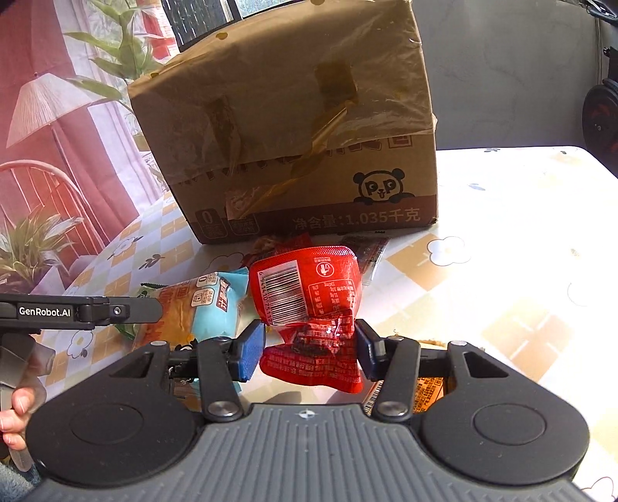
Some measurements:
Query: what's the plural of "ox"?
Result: oxen
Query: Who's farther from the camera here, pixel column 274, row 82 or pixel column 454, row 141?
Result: pixel column 454, row 141
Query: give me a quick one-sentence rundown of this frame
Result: A two-jawed gripper holds a shiny wrapped item over a patterned tabletop, with more packets and a carton behind it.
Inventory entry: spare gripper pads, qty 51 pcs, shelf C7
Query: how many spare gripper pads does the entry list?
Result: The entry lists 51 pcs.
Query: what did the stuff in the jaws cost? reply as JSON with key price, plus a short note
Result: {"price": null, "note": "can't tell the price from the photo"}
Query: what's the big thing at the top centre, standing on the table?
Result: a brown cardboard box
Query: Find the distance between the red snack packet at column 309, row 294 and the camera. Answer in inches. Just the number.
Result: 5.4
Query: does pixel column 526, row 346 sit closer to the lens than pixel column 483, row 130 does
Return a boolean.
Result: True
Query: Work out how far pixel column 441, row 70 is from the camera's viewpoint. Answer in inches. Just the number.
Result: 42.0
